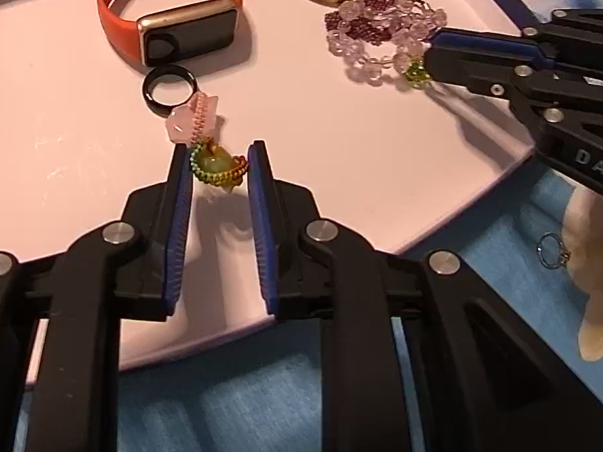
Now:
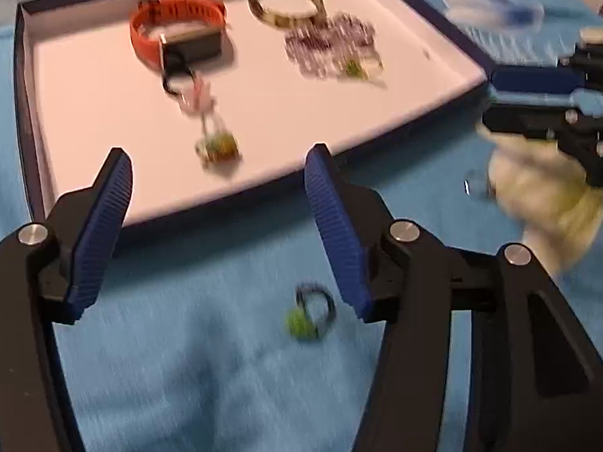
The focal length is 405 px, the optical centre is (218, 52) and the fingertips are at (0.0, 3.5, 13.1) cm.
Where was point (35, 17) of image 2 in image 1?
out of view
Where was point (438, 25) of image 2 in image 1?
[510, 12]
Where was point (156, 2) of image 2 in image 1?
out of view
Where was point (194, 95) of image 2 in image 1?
[192, 116]
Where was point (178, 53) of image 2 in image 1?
[170, 39]
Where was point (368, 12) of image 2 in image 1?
out of view
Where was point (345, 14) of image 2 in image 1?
out of view
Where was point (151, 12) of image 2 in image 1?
out of view
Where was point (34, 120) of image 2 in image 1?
out of view
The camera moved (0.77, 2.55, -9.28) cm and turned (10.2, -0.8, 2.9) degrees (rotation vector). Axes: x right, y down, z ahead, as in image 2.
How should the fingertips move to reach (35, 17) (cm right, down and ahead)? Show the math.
Match in image 1: out of view, so can't triangulate
Depth by eye ≈ 27.5 cm
Right of the camera ≈ -13.4 cm
Down from the camera ≈ -2.6 cm
From the fingertips = (right, down, depth) − fingertips = (-13.4, -2.6, 27.5) − (0.0, 3.5, 13.1) = (-13.4, -6.1, 14.4) cm
Between the fingers? no
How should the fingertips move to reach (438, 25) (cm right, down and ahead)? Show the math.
Match in image 1: (510, 12)
Lens distortion: too large to triangulate
Depth by eye ≈ 28.8 cm
Right of the camera ≈ 17.6 cm
Down from the camera ≈ -2.1 cm
From the fingertips = (right, down, depth) − fingertips = (17.6, -2.1, 28.8) − (0.0, 3.5, 13.1) = (17.6, -5.6, 15.7) cm
Between the fingers? no
